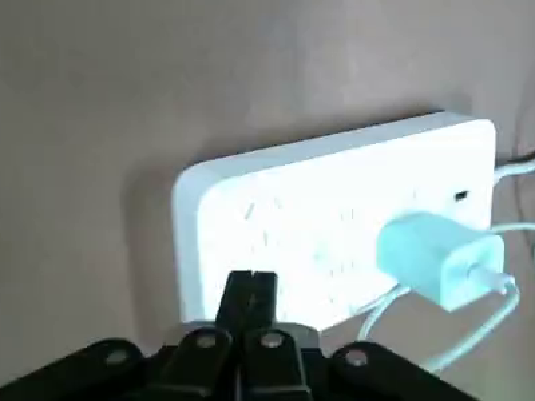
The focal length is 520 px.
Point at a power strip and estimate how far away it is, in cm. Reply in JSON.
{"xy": [298, 210], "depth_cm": 22.1}
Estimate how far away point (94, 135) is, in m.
0.196
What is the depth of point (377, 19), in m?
0.265
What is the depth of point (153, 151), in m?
0.210
